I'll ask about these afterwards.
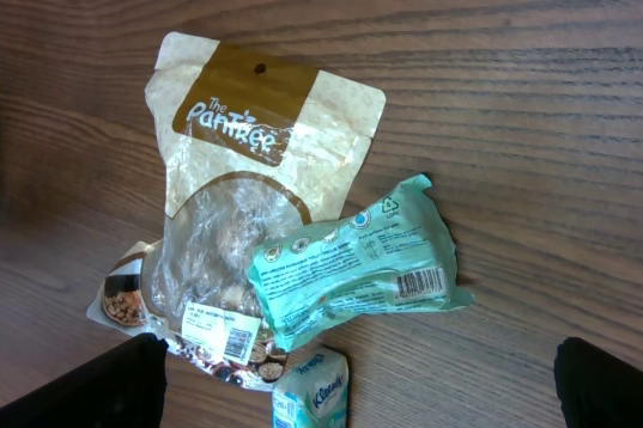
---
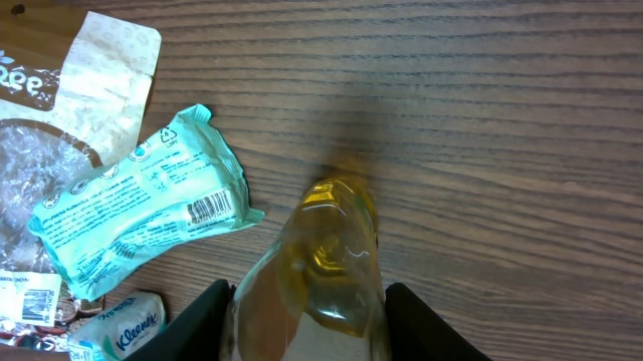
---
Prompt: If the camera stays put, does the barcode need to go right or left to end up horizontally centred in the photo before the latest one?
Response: Left

